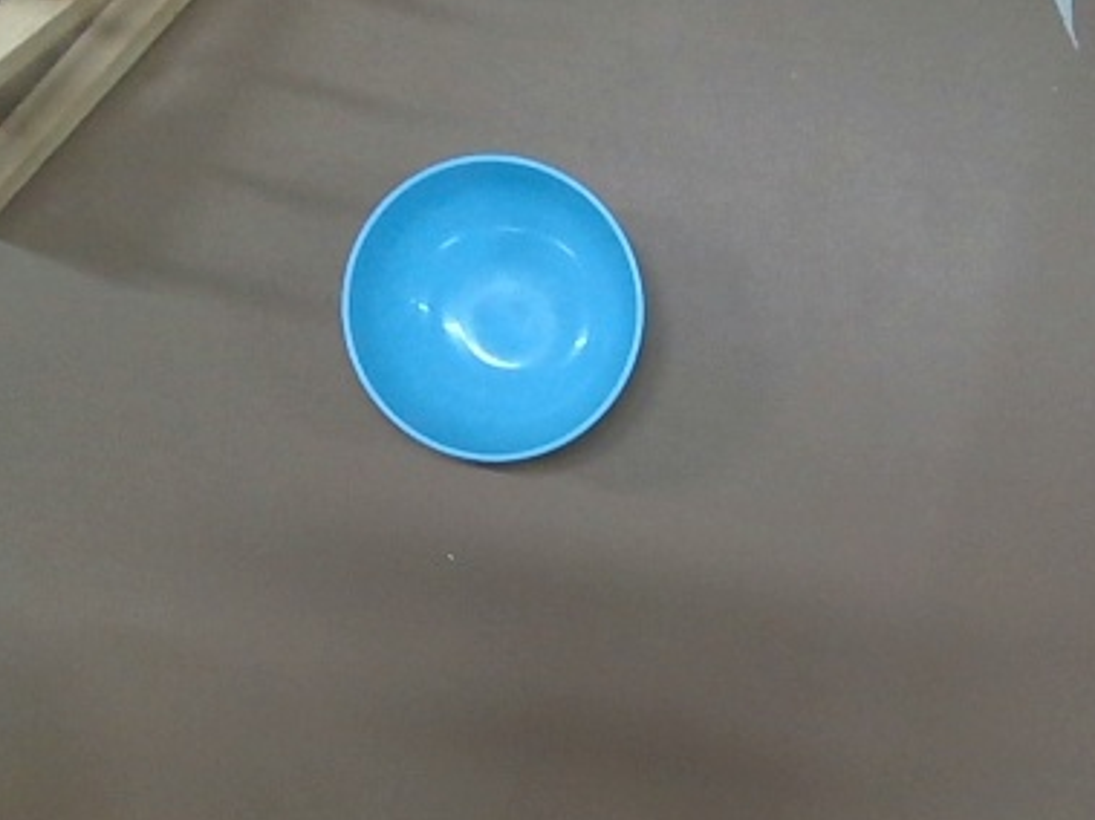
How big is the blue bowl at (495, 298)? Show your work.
Real span ~ 13.5 cm
Opposite edges: (494, 157), (494, 460)
Apparent span = 460 - 157 = 303 px
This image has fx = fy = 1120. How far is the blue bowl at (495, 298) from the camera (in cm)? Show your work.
Distance = focal length * real span / apparent span = 1120 * 13.5 / 303 = 49.9 cm
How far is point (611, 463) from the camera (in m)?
0.55
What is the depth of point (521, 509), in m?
0.56
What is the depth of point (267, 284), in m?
0.55
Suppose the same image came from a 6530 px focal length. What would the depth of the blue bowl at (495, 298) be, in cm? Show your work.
Distance = focal length * real span / apparent span = 6530 * 13.5 / 303 = 290.9 cm
